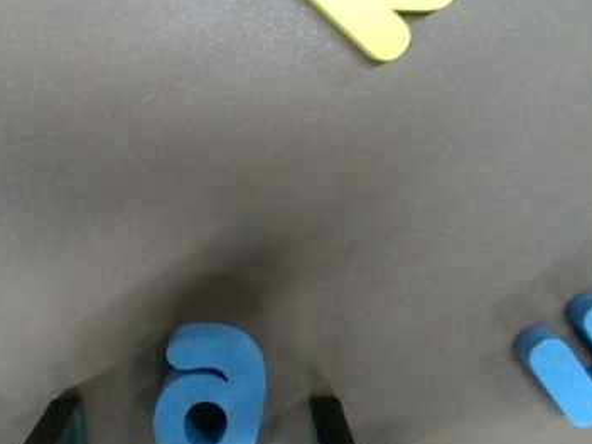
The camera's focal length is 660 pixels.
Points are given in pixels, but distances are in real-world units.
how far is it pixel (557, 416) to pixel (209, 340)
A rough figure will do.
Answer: 3 inches
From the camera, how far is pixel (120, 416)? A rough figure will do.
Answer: 6 inches
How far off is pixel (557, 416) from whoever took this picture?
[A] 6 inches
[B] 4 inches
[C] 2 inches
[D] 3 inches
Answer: A
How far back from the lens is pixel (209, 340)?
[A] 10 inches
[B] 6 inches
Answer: B
